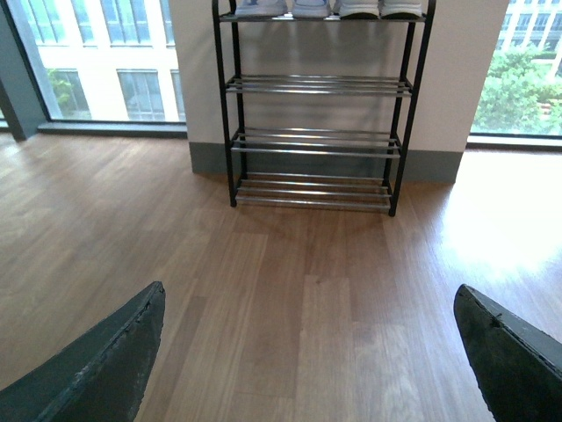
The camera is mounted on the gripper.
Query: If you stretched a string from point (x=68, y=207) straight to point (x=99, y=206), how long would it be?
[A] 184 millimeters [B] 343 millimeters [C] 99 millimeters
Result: [C]
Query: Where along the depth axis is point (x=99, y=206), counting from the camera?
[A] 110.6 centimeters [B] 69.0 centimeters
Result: [A]
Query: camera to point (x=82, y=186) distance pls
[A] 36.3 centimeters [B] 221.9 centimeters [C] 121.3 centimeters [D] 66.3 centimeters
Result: [C]
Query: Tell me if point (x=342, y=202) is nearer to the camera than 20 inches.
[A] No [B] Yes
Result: [A]
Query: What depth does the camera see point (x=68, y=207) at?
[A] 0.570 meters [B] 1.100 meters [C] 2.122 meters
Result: [B]
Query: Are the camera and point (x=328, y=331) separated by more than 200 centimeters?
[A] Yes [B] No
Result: [B]
